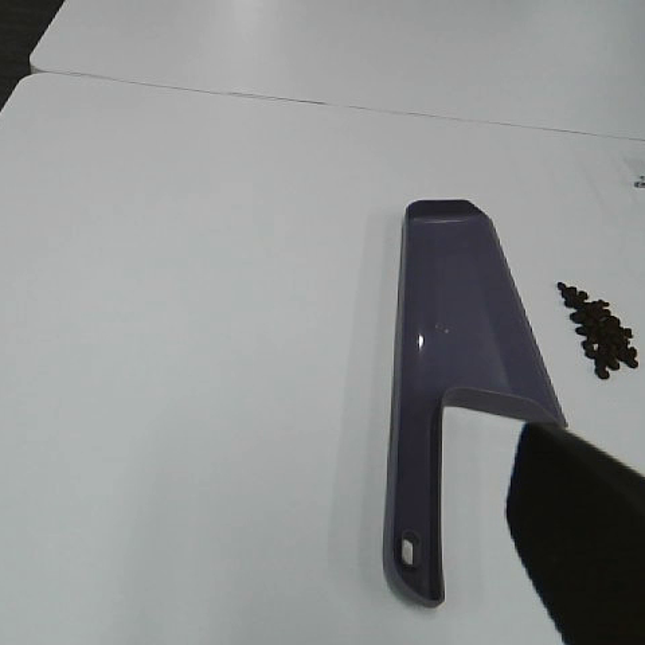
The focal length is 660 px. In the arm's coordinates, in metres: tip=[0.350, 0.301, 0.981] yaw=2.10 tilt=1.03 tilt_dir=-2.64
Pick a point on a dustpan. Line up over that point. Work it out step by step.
Dustpan: at (454, 309)
Where the gripper would land: below the picture
Gap right in the picture ≈ 0.174 m
Gap up in the picture ≈ 0.246 m
Picture right, in the arm's axes = (cos(yaw), sin(yaw)) = (cos(2.10), sin(2.10)) = (-0.505, 0.863)
Picture up, in the arm's axes = (-sin(yaw), cos(yaw)) = (-0.863, -0.505)
Move = gap right * picture right + gap up * picture up = 0.174 * (-0.505, 0.863) + 0.246 * (-0.863, -0.505) = (-0.300, 0.026) m
Target = tip + move = (0.350, 0.301) + (-0.300, 0.026) = (0.050, 0.327) m
Length of the move = sqrt((-0.300)^2 + 0.026^2) = 0.301 m
Lined up to begin with (within 0.02 m)? 0.301 >= 0.02, so no
